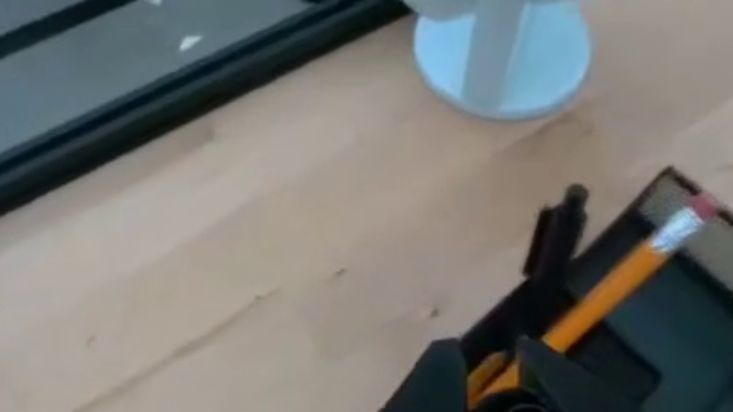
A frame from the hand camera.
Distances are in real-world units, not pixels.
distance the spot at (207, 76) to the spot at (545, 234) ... 0.24 meters
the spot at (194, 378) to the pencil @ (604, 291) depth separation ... 0.11 meters
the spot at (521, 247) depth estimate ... 0.31 meters
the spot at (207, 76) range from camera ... 0.35 meters
